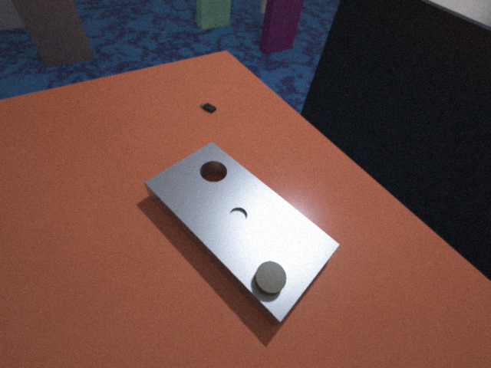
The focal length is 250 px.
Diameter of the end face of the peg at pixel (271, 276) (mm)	26 mm
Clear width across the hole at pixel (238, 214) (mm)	18 mm
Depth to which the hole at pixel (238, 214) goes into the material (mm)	4 mm
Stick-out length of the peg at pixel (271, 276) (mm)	9 mm
